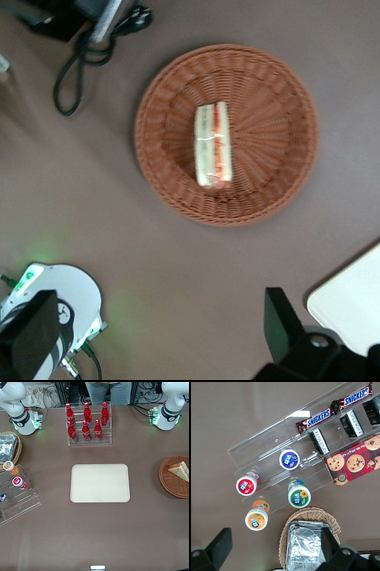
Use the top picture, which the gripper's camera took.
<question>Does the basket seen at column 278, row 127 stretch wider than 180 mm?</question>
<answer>Yes</answer>
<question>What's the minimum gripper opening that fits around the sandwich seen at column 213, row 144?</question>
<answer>56 mm</answer>
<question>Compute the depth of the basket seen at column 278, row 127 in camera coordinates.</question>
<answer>596 mm</answer>
